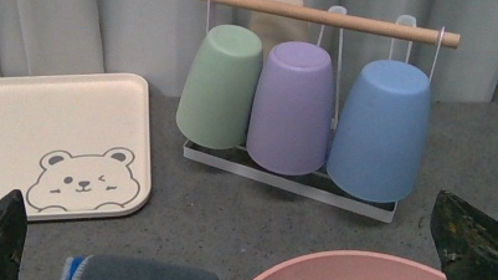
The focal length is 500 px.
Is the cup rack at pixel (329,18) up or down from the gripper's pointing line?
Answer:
down
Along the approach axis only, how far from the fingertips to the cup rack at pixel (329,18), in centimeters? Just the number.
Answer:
38.0
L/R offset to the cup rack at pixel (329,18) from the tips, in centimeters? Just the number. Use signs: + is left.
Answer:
-13.9
